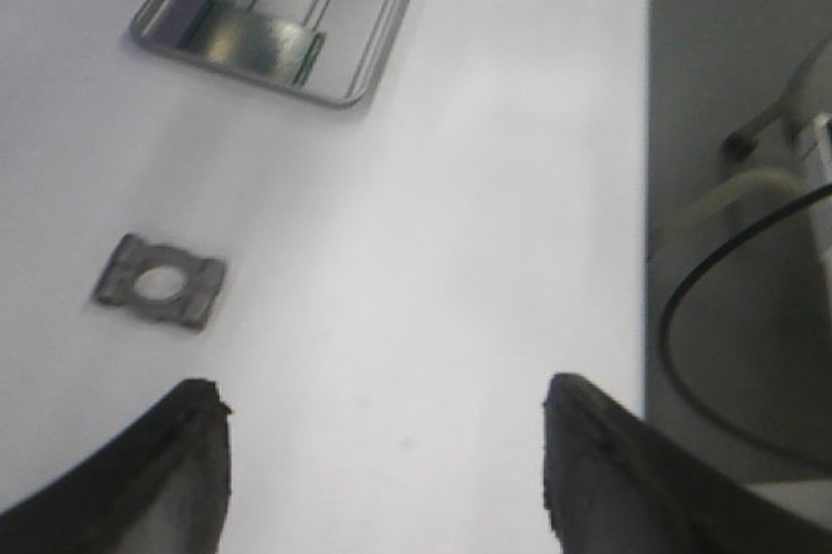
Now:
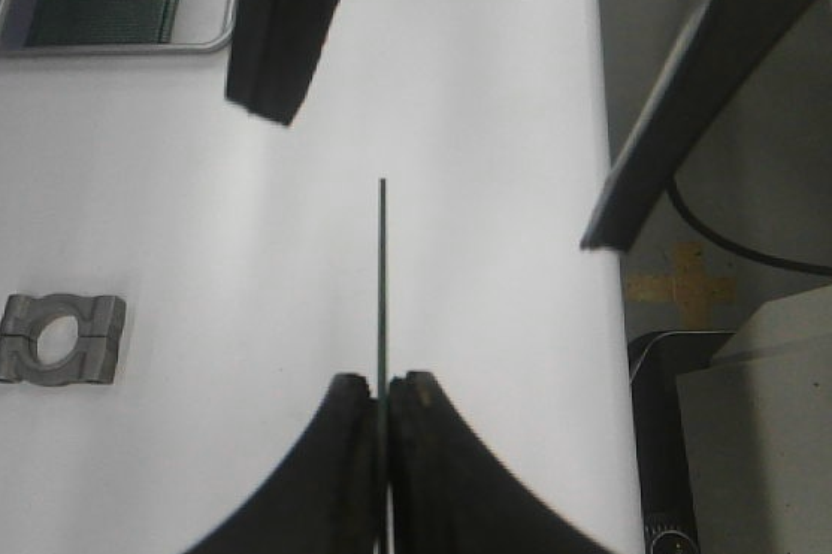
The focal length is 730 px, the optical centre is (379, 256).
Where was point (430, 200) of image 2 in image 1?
[495, 268]
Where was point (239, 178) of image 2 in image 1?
[340, 205]
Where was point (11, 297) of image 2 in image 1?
[126, 236]
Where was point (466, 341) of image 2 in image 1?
[510, 381]
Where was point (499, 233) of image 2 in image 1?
[546, 308]
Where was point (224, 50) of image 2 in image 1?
[348, 110]
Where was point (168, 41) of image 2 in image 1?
[301, 86]
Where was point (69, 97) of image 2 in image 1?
[205, 100]
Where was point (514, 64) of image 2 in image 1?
[571, 190]
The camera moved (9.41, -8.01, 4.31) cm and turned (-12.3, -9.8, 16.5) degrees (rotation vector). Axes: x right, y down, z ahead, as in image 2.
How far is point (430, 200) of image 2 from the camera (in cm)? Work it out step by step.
In image 1: (495, 268)
Lens distortion: small
Without the rotation = (495, 268) rotated by (12.3, 9.8, -16.5) degrees = (606, 53)
Disparity in x = 606 − 430 = 176 px
Pixels from centre = 606 − 379 = 227 px
Depth = (focal length × move right − pixels from centre × move ahead) ÷ disparity = (730 × 9.41 − 227 × 4.31) ÷ 176 = (6869.3 − 978.37) ÷ 176 = 5890.93 ÷ 176 = 33.5 cm
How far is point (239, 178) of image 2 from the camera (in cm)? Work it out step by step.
In image 1: (340, 205)
Lens distortion: small
Without the rotation = (340, 205) rotated by (12.3, 9.8, -16.5) degrees = (428, 40)
Disparity in x = 428 − 239 = 189 px
Pixels from centre = 428 − 379 = 49 px
Depth = (focal length × move right − pixels from centre × move ahead) ÷ disparity = (730 × 9.41 − 49 × 4.31) ÷ 189 = (6869.3 − 211.19) ÷ 189 = 6658.11 ÷ 189 = 35.2 cm
